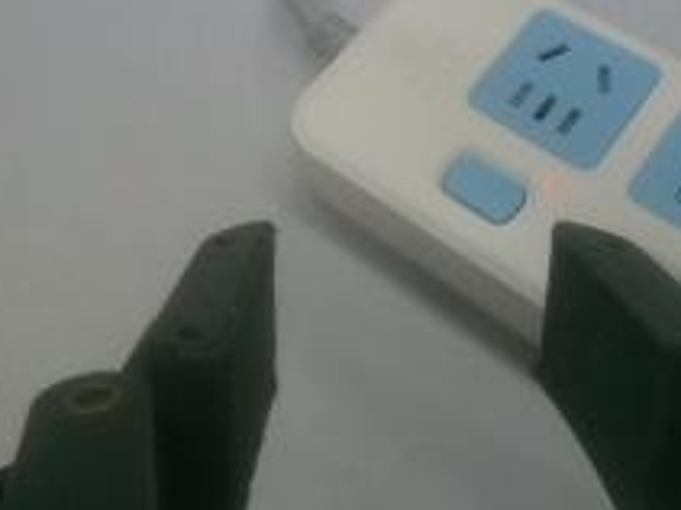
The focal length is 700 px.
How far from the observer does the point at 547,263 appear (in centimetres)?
14.8

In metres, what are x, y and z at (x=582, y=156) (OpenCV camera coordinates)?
(0.054, -0.022, 0.155)

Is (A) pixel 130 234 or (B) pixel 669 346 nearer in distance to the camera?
(B) pixel 669 346

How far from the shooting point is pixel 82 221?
0.198 meters

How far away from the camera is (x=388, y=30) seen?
0.175 meters

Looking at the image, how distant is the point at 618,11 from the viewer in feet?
0.669

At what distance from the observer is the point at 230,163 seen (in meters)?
0.199

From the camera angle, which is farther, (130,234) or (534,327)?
(130,234)

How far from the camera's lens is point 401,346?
0.574 ft

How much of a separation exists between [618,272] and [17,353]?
0.158 m

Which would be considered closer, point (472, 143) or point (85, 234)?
point (472, 143)

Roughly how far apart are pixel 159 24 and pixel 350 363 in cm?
12.5

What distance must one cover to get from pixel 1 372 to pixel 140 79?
0.093 meters

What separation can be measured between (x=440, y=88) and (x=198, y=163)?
7.4 centimetres

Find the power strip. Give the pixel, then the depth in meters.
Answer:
[666, 166], 0.152 meters

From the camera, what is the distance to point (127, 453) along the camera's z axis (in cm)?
6.2

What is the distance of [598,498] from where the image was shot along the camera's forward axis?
0.158 meters

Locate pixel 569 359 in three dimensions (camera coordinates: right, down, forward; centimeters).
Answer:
(3.0, 1.4, 9.2)
